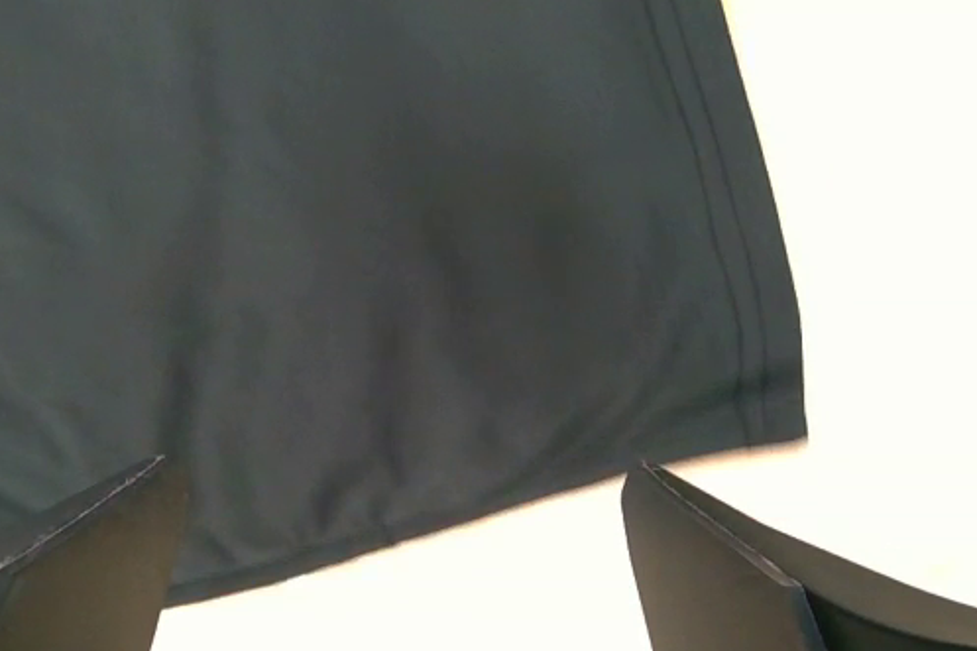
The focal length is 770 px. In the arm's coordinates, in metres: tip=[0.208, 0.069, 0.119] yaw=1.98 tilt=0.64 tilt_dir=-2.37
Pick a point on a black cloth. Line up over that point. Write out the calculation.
Black cloth: at (372, 219)
Where the gripper would land: (486, 357)
Offset right in the image ≈ -0.037 m
Offset up in the image ≈ 0.042 m
Image right, in the arm's axes = (cos(yaw), sin(yaw)) = (cos(1.98), sin(1.98)) = (-0.398, 0.917)
Image up, in the arm's axes = (-sin(yaw), cos(yaw)) = (-0.917, -0.398)
Move = offset right × image right + offset up × image up = -0.037 × (-0.398, 0.917) + 0.042 × (-0.917, -0.398) = (-0.024, -0.051) m
Goal = tip + move = (0.208, 0.069) + (-0.024, -0.051) = (0.184, 0.018) m
Length of the move = √((-0.024)² + (-0.051)²) = 0.056 m
Lined up before the move (within 0.02 m)? 0.056 ≥ 0.02, so no
